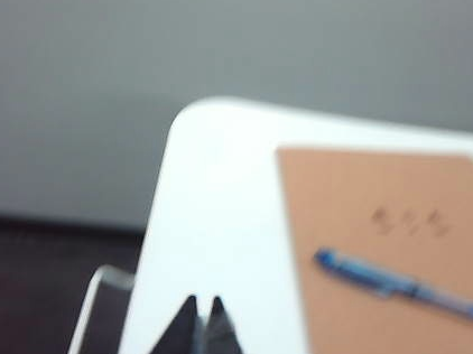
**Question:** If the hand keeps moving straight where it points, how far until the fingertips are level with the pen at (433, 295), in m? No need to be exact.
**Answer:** Approx. 0.17m.

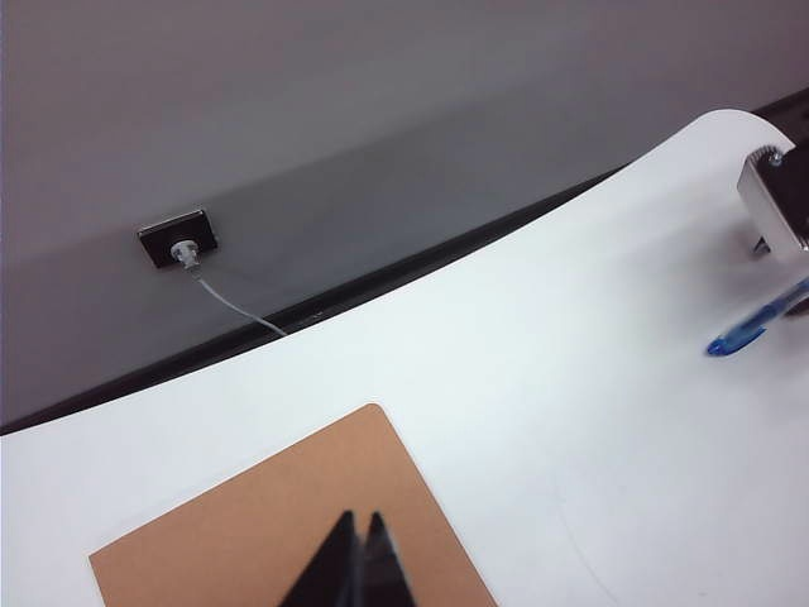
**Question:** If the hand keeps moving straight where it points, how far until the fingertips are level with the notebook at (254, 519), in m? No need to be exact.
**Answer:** Approx. 0.17m.

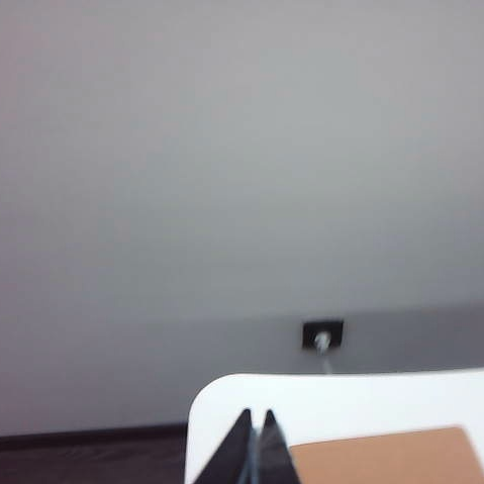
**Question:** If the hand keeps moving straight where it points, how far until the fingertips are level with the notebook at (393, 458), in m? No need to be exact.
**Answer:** Approx. 0.23m.

